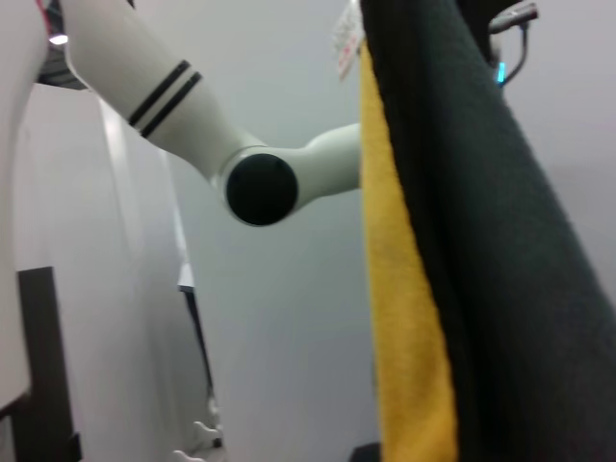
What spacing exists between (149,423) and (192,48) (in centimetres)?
190.3

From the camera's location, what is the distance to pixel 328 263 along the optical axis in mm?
775

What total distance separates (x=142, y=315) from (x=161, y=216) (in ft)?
1.311

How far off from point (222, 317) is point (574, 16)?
58.4 centimetres

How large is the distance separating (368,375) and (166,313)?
1751 mm

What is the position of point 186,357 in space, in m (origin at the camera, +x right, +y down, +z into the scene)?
(-0.532, 0.520, 2.426)

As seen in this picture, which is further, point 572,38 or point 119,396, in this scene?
point 119,396

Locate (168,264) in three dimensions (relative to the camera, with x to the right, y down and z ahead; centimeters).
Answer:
(-59.2, 12.9, 237.2)

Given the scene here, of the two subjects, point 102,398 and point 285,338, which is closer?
point 285,338

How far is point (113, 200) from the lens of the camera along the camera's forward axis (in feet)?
7.455

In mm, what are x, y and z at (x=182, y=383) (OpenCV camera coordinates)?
(-545, 624, 2415)

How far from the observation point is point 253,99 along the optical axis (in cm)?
76.2

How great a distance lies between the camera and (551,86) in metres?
0.712

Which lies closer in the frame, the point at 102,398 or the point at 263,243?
the point at 263,243

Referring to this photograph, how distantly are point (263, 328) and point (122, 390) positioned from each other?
64.58 inches

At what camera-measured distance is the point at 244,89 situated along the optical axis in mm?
762

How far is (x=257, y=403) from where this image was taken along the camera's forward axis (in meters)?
0.802

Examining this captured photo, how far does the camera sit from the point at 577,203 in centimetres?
71.3

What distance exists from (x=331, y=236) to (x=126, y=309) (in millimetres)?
1693

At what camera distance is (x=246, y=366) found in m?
0.802

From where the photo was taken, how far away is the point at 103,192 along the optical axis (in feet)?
7.382
